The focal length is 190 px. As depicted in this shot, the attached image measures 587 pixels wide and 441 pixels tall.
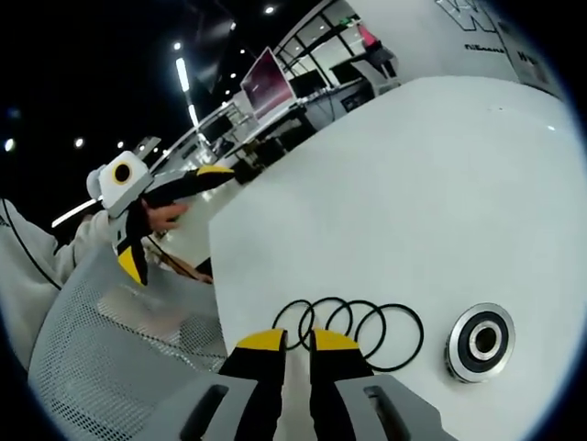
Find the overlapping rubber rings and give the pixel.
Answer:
(353, 329)

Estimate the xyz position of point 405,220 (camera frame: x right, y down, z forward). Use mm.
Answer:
(96, -12, 150)

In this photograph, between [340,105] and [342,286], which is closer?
[342,286]

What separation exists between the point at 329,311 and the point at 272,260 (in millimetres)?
99

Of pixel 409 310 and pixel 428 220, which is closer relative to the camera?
pixel 409 310

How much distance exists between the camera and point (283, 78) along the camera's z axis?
471mm

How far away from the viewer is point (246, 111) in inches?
163.81

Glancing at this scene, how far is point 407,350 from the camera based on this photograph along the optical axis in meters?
0.083

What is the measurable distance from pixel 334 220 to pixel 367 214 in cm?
3.7

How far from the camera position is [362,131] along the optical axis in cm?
35.4

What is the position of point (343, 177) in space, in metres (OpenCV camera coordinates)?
(0.066, -0.078, 0.258)

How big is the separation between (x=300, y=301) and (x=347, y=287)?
4.0 centimetres

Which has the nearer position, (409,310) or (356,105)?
(409,310)

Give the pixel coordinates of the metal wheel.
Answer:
[480,343]

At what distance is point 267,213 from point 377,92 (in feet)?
5.859

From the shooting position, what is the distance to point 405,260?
0.125 m

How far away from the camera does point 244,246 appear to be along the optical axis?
0.892 ft

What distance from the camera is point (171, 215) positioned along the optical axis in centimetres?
24.0

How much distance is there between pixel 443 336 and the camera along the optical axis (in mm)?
75
